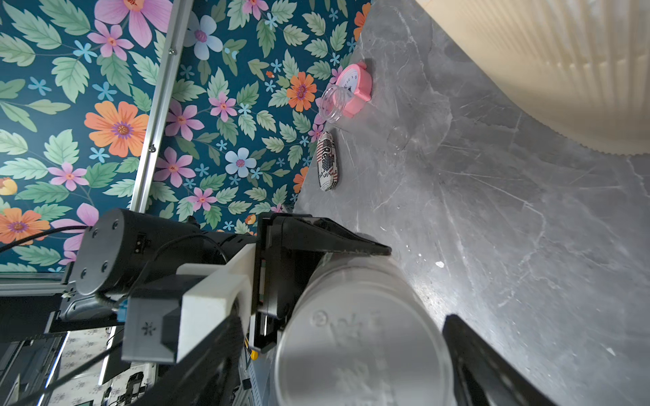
**what's the in-plane offset to the cream ribbed bin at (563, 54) from the tool tip's line
Answer in inches. Format: JSON Use signs: + is right and up.**
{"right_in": 4.2, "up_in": 3.8}

**The cream ribbed bin: still ahead of the fingertips after they advance 2 inches in the direction they face? Format: JSON**
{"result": true}

